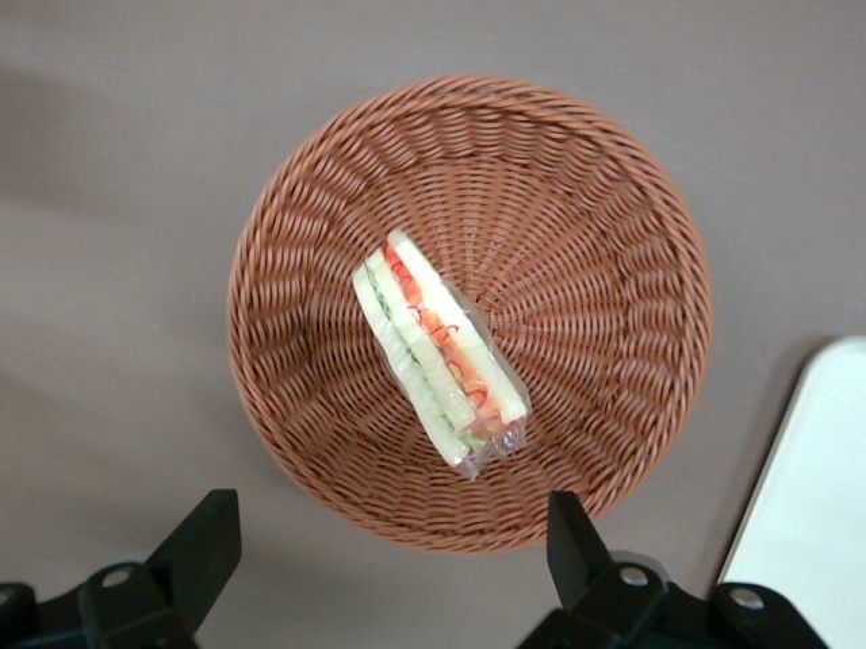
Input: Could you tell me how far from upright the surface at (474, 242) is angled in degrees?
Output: 88
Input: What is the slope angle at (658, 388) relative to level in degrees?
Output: 60
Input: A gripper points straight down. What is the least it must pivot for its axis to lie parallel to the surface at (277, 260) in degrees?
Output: 31
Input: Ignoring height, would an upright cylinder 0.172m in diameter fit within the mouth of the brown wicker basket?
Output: Yes.
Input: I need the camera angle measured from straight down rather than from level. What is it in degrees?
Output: 9
